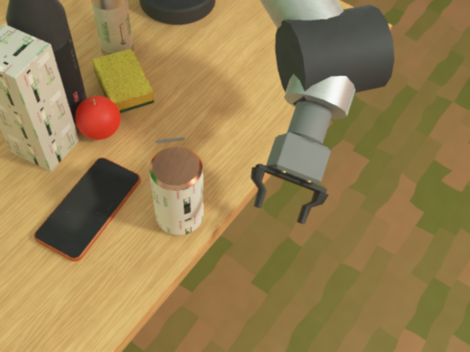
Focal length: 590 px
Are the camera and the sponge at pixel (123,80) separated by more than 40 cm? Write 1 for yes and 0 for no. 1
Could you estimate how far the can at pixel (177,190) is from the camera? 71.4 cm.
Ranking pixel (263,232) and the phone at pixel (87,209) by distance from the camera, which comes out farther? Pixel (263,232).
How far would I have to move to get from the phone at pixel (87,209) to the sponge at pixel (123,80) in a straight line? 22.9 cm.
